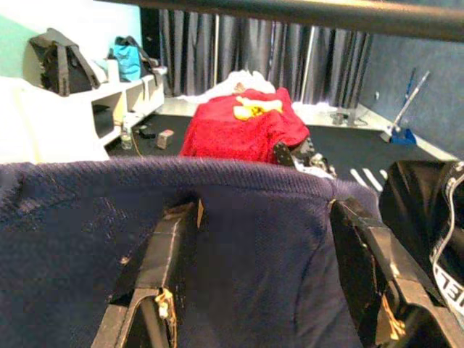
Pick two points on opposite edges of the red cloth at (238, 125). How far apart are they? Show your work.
Actual size ≈ 52.5 cm
Edges: (190, 125), (304, 125)
Size in pixels = 304 − 190 = 114 px
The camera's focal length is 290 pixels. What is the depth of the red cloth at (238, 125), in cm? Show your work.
Distance = focal length × actual size / size in pixels = 290 × 52.5 / 114 = 133.6 cm
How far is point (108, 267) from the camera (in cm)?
10.1
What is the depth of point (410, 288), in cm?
6.3
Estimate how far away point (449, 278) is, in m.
0.381
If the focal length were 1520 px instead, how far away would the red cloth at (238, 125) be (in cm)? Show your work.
Distance = focal length × actual size / size in pixels = 1520 × 52.5 / 114 = 700.0 cm
